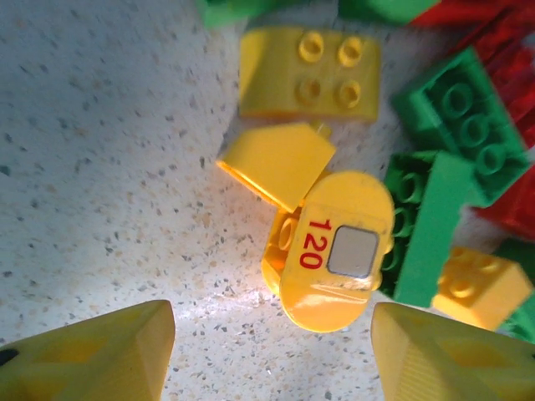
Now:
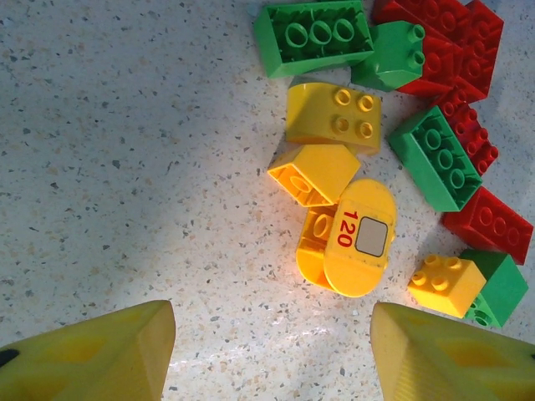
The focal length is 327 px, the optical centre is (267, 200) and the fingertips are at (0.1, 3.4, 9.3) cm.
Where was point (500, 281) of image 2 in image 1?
out of view
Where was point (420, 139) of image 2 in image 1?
[436, 100]
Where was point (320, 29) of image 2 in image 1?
out of view
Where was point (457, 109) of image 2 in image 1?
[500, 50]
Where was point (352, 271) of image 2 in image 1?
[323, 299]
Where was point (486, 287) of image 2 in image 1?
[530, 298]
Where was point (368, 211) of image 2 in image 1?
[347, 218]
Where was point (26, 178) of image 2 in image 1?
out of view
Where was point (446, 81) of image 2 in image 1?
[487, 4]
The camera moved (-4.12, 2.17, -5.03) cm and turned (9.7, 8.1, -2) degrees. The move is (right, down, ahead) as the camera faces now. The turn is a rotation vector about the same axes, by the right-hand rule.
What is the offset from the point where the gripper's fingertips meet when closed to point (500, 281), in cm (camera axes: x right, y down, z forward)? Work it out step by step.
Match in image 1: out of view, so can't triangulate
Depth: about 20.9 cm
Right of the camera: about 15.1 cm
Down from the camera: about 5.3 cm
From the fingertips = (right, down, depth) - fingertips = (15.1, 5.3, 20.9) - (0.1, 3.4, 9.3) = (15.0, 1.9, 11.6) cm
Is that point where the fingertips would close? no
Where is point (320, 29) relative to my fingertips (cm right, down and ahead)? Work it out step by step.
Match in image 1: out of view, so can't triangulate
Depth: about 18.1 cm
Right of the camera: about 3.0 cm
Down from the camera: about -9.6 cm
From the fingertips = (right, down, depth) - fingertips = (3.0, -9.6, 18.1) - (0.1, 3.4, 9.3) = (2.9, -13.0, 8.8) cm
Is that point where the fingertips would close? no
